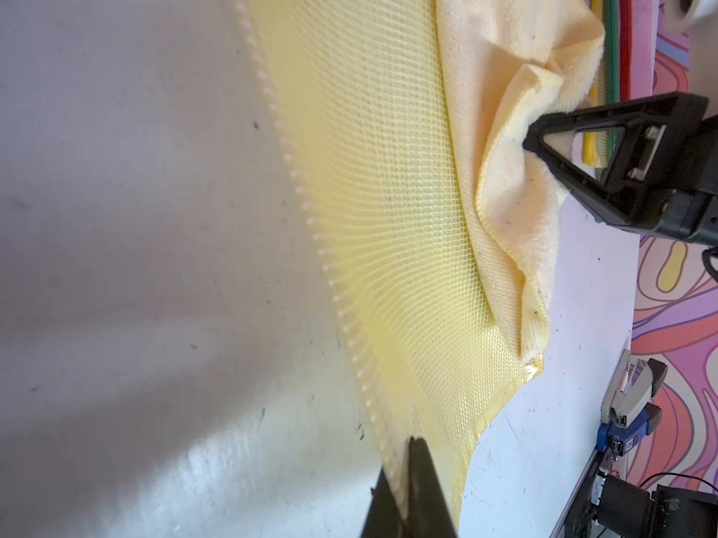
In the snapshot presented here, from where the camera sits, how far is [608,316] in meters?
0.406

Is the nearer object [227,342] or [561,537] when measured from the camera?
[227,342]

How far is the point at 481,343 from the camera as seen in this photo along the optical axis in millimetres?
178

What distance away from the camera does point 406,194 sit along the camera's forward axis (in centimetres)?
13.0

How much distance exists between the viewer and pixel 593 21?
16.7 cm

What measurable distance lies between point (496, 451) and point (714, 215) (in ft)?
0.610

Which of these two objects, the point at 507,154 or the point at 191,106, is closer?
the point at 191,106

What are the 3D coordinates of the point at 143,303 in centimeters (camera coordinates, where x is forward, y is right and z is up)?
(8.7, -5.1, -0.8)

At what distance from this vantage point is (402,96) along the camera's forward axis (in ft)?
0.400

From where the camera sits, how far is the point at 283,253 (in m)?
0.108

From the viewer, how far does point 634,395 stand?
42.9cm

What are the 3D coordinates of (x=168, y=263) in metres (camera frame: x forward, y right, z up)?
(0.089, -0.047, 0.001)

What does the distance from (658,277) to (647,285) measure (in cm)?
2.3

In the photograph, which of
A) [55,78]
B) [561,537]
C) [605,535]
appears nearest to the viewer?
[55,78]

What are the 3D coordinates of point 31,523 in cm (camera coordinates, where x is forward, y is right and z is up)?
(8.0, -7.0, -5.2)

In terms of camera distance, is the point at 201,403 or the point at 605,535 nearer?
the point at 201,403

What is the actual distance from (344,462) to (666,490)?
492 millimetres

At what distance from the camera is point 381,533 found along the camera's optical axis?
0.062 m

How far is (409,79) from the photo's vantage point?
0.123m

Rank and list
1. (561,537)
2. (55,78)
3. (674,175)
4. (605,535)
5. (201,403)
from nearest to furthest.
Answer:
(55,78), (201,403), (674,175), (561,537), (605,535)

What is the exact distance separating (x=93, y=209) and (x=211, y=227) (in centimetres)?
2.3

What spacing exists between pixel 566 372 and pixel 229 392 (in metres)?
0.334
